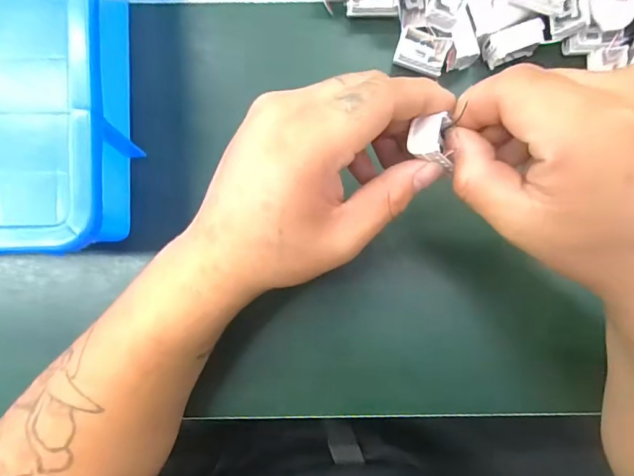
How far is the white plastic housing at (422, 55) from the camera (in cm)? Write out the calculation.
Endpoints: (396, 44), (447, 59)
Real span ≈ 3.6 cm
Apparent span = √((447 − 396)² + (59 − 44)²) = 53 px
Focal length ≈ 410 px
Depth = focal length × real span ÷ apparent span = 410 × 3.6 ÷ 53 = 27.8 cm
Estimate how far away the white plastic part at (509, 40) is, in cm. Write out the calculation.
Endpoints: (481, 56), (544, 32)
Real span ≈ 4.5 cm
Apparent span = √((544 − 481)² + (56 − 32)²) = 67 px
Depth = focal length × real span ÷ apparent span = 410 × 4.5 ÷ 67 = 27.5 cm
